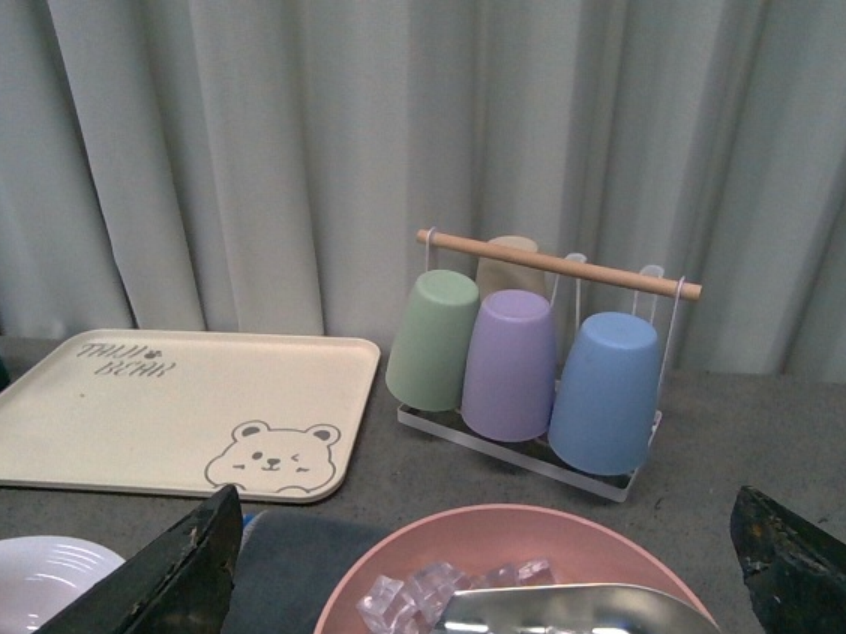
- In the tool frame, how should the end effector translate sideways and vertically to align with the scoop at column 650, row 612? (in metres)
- Right: 0.101 m; down: 0.178 m.
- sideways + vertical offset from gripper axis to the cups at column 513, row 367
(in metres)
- Right: 0.058 m; down: 0.160 m.
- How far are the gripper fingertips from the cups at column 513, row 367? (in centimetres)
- Approximately 36.2 cm.
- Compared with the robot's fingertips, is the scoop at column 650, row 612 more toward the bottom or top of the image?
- Bottom.
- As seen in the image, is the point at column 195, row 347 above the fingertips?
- Yes.
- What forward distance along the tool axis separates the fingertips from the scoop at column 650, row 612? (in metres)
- Approximately 0.114 m.
